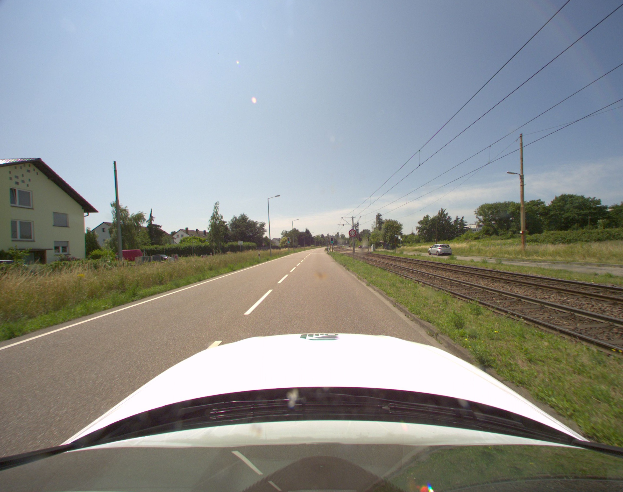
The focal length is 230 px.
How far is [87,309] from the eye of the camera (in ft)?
19.8

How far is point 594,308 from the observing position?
563cm

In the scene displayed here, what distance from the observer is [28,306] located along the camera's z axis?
5859 mm

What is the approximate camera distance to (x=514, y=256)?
20.7 m

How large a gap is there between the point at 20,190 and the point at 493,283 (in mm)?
34162

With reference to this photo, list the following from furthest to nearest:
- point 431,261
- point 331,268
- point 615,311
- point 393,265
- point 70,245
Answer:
point 70,245
point 431,261
point 393,265
point 331,268
point 615,311

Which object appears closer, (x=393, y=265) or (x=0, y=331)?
(x=0, y=331)

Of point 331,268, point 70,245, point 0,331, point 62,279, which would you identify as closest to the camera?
point 0,331

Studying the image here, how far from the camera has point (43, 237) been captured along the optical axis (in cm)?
2164

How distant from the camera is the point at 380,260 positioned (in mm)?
25074

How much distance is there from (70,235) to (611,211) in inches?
5397

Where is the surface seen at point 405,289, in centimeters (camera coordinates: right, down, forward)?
(290, 131, 715)

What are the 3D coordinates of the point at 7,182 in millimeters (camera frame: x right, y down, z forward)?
(-23732, -4899, 18730)

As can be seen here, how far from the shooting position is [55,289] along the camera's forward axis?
21.9 ft

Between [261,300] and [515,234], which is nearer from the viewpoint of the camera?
[261,300]

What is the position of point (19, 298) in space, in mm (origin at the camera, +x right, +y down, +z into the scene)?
(-7049, 1252, 5817)

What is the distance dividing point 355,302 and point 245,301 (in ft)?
9.71

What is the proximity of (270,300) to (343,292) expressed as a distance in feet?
7.32

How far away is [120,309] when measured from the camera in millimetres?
6128

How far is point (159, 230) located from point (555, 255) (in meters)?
71.8

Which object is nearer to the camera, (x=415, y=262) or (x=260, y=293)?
(x=260, y=293)

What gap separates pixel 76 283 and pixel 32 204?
74.0ft

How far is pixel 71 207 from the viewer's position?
2429cm
